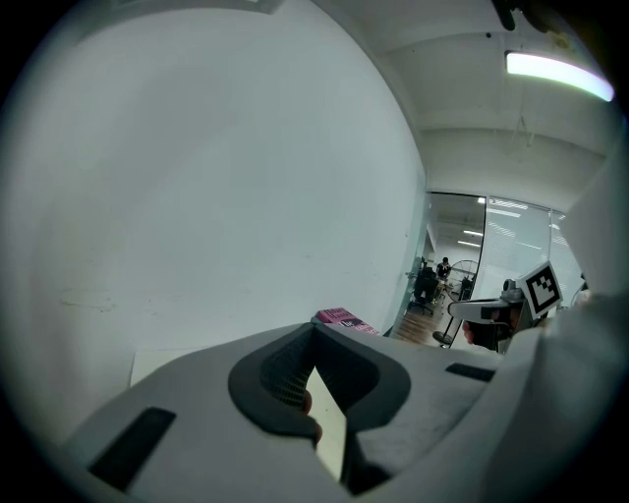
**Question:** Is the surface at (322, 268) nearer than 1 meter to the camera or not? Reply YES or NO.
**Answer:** YES.

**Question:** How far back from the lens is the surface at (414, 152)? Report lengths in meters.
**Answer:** 1.34 meters.

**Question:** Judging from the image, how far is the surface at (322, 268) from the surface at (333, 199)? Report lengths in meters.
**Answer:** 0.30 meters.

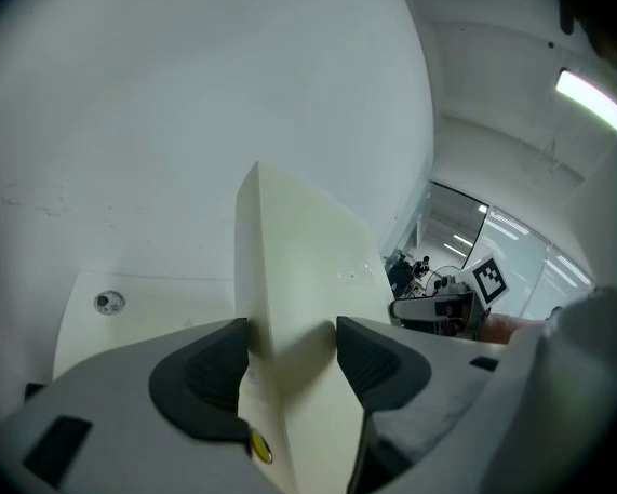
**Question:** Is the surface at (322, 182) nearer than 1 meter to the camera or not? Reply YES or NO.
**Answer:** YES.

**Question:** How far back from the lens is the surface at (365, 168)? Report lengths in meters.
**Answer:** 0.74 meters.

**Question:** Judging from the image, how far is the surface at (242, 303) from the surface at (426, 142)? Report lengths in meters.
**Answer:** 2.08 meters.

